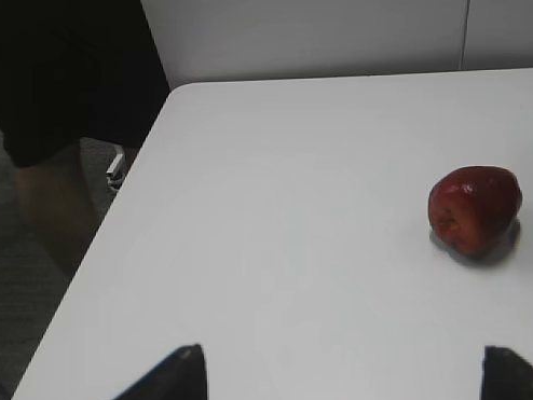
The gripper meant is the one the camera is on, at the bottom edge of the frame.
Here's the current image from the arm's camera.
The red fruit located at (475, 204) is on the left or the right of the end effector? right
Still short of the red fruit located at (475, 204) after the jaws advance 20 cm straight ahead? yes
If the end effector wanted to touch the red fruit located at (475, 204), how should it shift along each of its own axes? 10.9 cm to the right, 4.5 cm down, 30.5 cm forward
